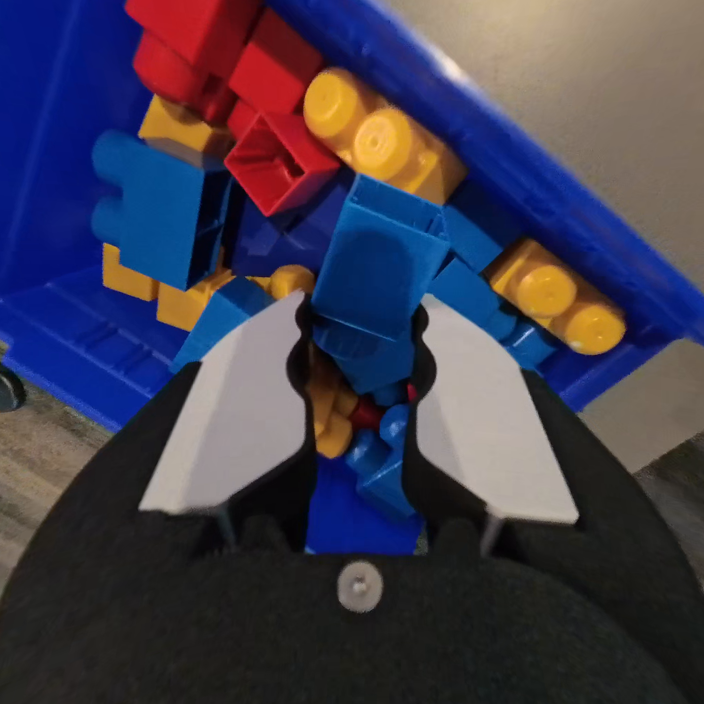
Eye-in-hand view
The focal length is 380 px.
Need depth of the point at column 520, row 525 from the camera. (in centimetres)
6.3
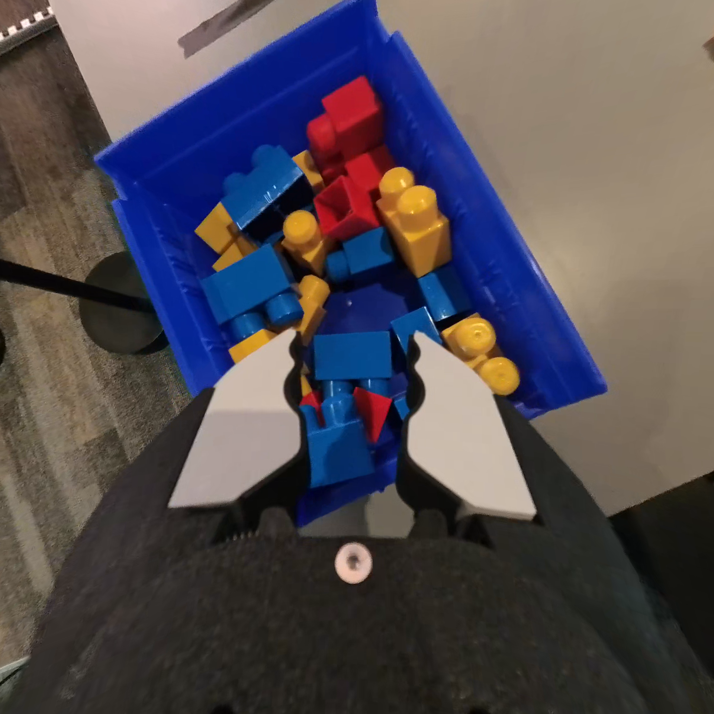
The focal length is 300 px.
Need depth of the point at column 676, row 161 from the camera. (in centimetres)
25.4
